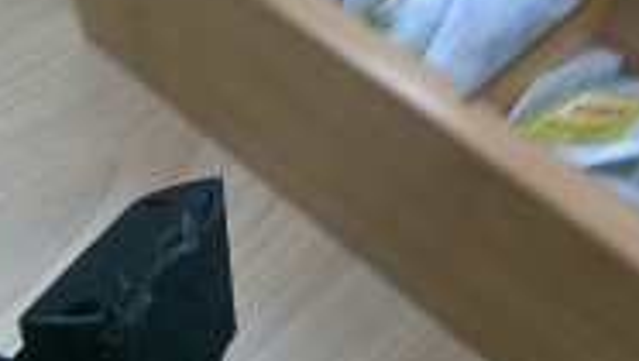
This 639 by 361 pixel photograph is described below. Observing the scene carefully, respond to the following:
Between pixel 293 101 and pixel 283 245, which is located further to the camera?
pixel 283 245

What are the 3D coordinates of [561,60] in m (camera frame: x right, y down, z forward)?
(0.065, -0.032, 0.198)

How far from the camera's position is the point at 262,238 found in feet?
0.752

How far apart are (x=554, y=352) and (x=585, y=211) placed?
47 millimetres

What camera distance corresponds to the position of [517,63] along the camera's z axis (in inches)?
7.07

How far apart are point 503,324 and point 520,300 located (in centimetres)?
1.5

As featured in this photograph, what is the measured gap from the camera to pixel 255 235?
230 mm

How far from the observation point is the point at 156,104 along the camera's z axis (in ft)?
0.859

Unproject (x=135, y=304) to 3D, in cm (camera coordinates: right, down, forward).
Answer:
(-1.8, 1.2, 7.6)

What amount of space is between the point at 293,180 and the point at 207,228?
5.15 inches

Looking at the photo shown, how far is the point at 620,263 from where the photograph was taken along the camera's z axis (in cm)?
14.5

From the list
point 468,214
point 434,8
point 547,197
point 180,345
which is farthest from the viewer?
point 434,8

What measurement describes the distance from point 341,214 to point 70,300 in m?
0.144

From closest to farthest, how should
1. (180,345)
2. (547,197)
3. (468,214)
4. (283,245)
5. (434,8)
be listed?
1. (180,345)
2. (547,197)
3. (468,214)
4. (434,8)
5. (283,245)

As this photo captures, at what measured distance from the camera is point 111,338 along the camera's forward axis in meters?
0.072

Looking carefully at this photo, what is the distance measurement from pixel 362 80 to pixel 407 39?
3.0 cm

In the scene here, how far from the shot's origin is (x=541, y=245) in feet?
0.524

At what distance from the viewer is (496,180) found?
16.0 centimetres

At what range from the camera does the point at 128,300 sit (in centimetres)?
7.7

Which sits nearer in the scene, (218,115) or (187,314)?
(187,314)

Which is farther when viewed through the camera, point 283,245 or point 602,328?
point 283,245

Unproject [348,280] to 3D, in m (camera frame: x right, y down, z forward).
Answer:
(0.009, 0.030, 0.221)

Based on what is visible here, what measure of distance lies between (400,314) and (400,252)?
0.021 metres
